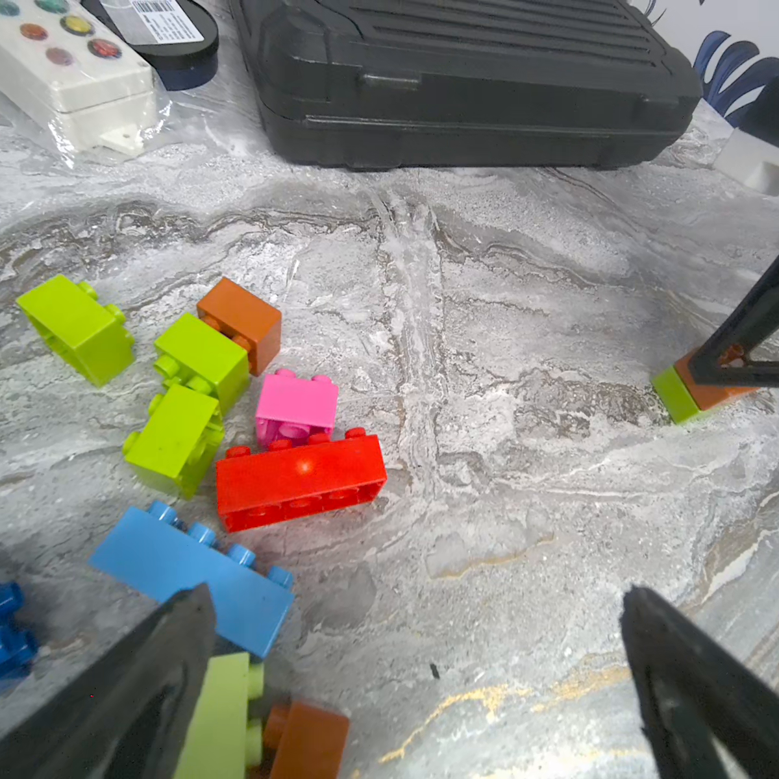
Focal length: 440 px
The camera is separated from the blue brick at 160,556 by 14 cm.
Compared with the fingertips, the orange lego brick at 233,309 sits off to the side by 8 cm to the left.
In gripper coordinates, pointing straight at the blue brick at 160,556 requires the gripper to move down.
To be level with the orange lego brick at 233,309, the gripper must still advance 12 cm.
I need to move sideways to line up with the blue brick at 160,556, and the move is 9 cm to the left.
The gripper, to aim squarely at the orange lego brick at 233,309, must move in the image up.
